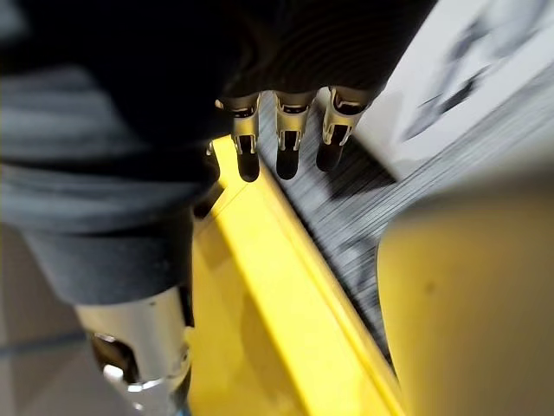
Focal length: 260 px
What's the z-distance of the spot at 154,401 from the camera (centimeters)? 7.5
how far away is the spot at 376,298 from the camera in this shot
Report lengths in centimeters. 57.3
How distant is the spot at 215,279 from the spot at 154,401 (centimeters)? 48.3
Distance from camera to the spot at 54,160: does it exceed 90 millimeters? No.
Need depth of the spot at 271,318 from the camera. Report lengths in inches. 18.2
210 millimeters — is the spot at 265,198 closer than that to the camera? No.
